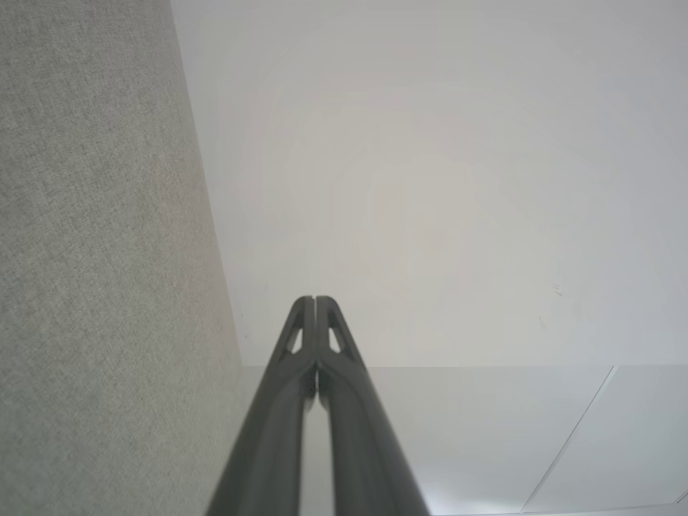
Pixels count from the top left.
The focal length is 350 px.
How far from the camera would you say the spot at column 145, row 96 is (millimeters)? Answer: The depth is 214 mm.
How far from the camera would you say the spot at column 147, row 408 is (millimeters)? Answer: The depth is 211 mm.
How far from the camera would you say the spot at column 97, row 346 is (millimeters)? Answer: The depth is 170 mm.
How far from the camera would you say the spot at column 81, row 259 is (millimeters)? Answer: The depth is 160 mm.
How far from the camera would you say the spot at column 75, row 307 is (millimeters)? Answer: The depth is 156 mm.
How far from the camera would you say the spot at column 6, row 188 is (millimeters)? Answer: The depth is 122 mm.
